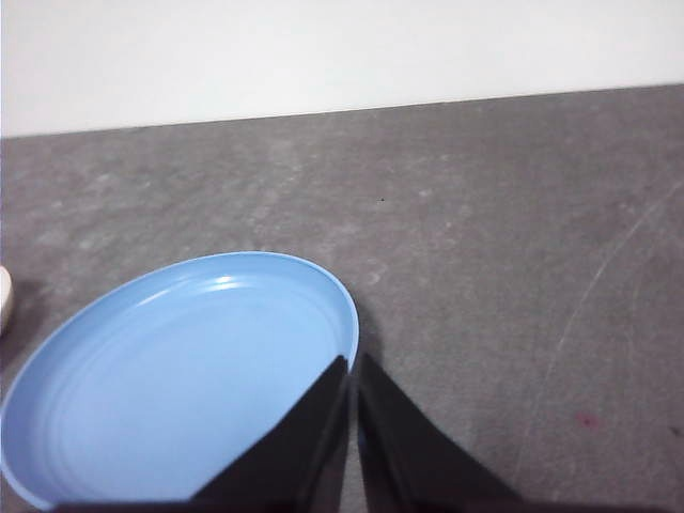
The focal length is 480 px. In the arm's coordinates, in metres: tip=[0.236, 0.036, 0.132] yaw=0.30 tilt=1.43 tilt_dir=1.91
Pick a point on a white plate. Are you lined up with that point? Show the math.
White plate: pixel (5, 299)
Spot straight below the gripper: below the image
Gap right in the image ≈ -0.272 m
Gap up in the image ≈ 0.198 m
Image right, in the arm's axes = (cos(yaw), sin(yaw)) = (cos(0.30), sin(0.30)) = (0.955, 0.296)
Image up, in the arm's axes = (-sin(yaw), cos(yaw)) = (-0.296, 0.955)
Move = gap right × image right + gap up × image up = -0.272 × (0.955, 0.296) + 0.198 × (-0.296, 0.955) = (-0.318, 0.109) m
Goal = tip + move = (0.236, 0.036) + (-0.318, 0.109) = (-0.082, 0.145) m
Length of the move = √((-0.318)² + 0.109²) = 0.336 m
Lined up (within 0.02 m)? 0.336 ≥ 0.02, so no
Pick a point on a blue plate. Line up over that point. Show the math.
Blue plate: pixel (182, 374)
Spot straight below the gripper: below the image
Gap right in the image ≈ -0.128 m
Gap up in the image ≈ 0.132 m
Image right, in the arm's axes = (cos(yaw), sin(yaw)) = (cos(0.30), sin(0.30)) = (0.955, 0.296)
Image up, in the arm's axes = (-sin(yaw), cos(yaw)) = (-0.296, 0.955)
Move = gap right × image right + gap up × image up = -0.128 × (0.955, 0.296) + 0.132 × (-0.296, 0.955) = (-0.161, 0.088) m
Goal = tip + move = (0.236, 0.036) + (-0.161, 0.088) = (0.075, 0.124) m
Length of the move = √((-0.161)² + 0.088²) = 0.183 m
Lined up to begin with (within 0.02 m)? 0.183 ≥ 0.02, so no
